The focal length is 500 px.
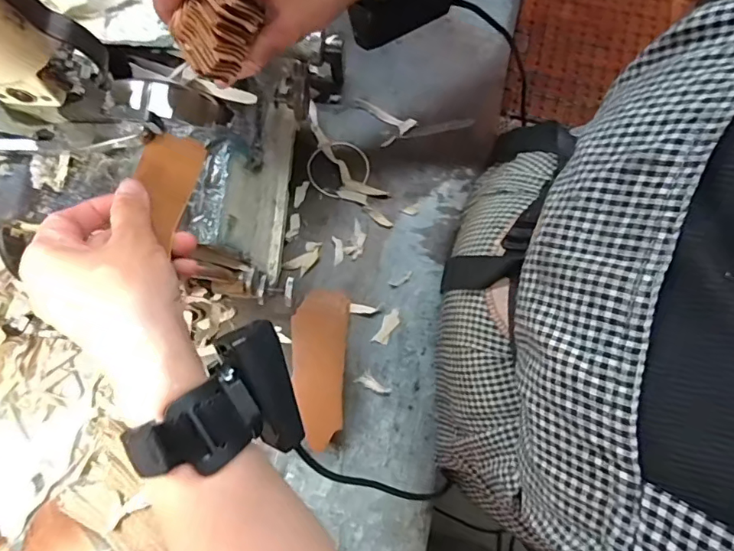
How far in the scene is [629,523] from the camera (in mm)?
170

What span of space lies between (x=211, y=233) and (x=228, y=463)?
0.510ft

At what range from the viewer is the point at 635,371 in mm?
177

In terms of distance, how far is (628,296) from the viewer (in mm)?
186

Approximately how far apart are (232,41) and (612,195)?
21.4 centimetres

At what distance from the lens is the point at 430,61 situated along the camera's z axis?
48.4 cm

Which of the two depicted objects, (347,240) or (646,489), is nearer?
(646,489)

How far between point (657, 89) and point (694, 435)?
134mm

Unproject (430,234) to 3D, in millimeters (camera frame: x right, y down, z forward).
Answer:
(58, -37, 452)

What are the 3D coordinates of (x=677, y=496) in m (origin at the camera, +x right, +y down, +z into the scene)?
(0.100, 0.071, 0.161)

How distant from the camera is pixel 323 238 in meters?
0.451

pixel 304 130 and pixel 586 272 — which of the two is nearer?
pixel 586 272

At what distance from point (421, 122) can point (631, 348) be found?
0.341 metres

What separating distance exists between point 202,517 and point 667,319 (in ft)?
0.650

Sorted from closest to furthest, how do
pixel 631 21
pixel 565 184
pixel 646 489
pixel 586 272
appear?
pixel 646 489 → pixel 586 272 → pixel 565 184 → pixel 631 21

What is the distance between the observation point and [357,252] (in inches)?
17.64

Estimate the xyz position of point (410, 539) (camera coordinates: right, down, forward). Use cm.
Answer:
(3.5, 21.2, 40.1)

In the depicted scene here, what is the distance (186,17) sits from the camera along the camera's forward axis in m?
0.267

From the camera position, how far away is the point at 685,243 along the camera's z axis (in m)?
0.178

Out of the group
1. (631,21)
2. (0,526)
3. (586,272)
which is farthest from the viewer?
(631,21)

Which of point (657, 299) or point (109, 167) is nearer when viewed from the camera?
point (657, 299)

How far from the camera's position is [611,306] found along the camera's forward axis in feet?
0.621

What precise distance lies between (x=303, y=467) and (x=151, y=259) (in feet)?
0.783
